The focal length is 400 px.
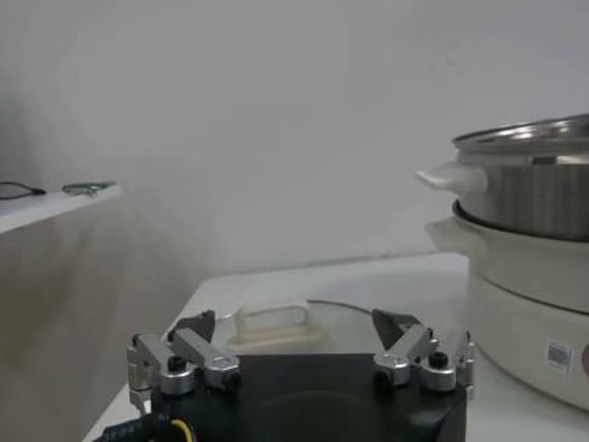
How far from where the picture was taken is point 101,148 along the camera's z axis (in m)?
0.748

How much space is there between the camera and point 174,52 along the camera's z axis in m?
0.699

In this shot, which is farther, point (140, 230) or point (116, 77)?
point (140, 230)

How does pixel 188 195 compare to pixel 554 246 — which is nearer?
pixel 554 246

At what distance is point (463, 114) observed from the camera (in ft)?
2.225

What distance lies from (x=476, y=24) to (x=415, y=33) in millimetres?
95

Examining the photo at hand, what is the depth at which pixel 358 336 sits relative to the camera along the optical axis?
19.09 inches

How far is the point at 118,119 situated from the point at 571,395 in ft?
2.518

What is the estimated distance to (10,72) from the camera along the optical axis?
0.732 metres

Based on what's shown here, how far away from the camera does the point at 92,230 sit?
2.578ft

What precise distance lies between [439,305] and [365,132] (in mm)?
322

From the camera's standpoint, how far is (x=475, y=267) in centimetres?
39.7

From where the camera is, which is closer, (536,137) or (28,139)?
(536,137)

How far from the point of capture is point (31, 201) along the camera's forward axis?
0.550 meters

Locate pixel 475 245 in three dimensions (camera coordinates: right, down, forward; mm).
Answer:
(164, 22, 366)

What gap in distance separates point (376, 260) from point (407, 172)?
0.548 feet

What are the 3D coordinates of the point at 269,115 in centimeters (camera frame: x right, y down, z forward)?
(-4.6, -18.8, 70.9)

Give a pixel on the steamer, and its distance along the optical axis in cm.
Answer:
(559, 192), 29.1 cm
